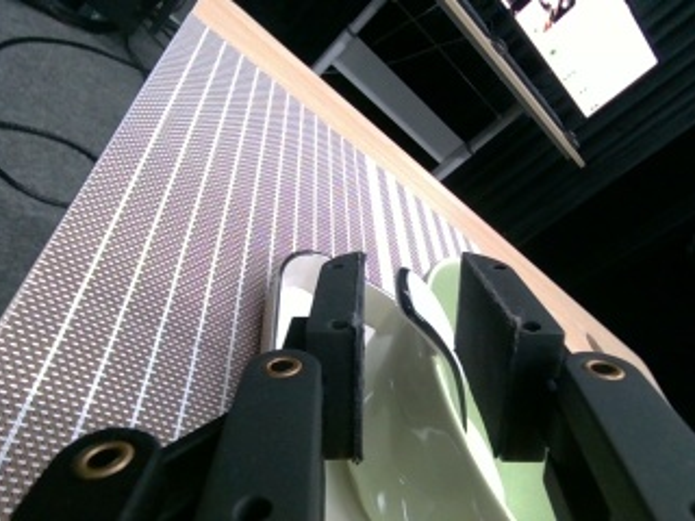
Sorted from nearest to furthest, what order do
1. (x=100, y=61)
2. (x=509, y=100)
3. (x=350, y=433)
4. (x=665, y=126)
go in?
1. (x=350, y=433)
2. (x=100, y=61)
3. (x=509, y=100)
4. (x=665, y=126)

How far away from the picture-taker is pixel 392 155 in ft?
1.389

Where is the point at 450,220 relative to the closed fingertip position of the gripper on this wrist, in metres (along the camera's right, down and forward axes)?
(0.081, -0.045, 0.325)

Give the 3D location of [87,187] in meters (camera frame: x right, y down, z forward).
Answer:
(-0.091, -0.026, 0.170)

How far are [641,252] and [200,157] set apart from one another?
1.765 m

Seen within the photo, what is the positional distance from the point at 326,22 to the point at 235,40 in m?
2.006

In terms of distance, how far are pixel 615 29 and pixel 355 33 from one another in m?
1.043

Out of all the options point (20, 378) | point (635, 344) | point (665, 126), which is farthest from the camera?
point (665, 126)

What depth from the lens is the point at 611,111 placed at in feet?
7.675

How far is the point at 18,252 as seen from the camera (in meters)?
0.867

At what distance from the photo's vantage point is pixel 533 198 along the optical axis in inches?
105.44

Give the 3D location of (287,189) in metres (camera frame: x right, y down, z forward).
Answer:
(-0.033, -0.039, 0.262)

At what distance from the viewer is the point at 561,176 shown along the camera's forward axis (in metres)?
2.569

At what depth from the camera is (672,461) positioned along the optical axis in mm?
50

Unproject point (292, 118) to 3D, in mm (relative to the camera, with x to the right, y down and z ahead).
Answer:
(-37, -95, 318)

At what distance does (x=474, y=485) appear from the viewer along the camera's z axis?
101 millimetres

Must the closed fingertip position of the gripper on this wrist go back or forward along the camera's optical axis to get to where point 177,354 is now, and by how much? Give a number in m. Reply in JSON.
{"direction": "forward", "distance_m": 0.043}

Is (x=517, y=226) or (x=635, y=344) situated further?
(x=517, y=226)

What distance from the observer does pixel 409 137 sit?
2.570 m

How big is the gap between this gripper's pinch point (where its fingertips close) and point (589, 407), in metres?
0.057

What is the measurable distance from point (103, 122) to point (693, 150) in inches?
67.24

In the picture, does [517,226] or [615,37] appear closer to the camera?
[615,37]

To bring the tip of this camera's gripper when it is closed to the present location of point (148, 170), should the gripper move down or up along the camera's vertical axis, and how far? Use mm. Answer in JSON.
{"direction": "up", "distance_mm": 44}

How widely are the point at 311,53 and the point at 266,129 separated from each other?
83.30 inches

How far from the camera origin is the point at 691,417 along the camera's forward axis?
1.358 metres

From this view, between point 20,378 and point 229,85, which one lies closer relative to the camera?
point 20,378

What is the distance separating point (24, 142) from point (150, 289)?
1.074 meters
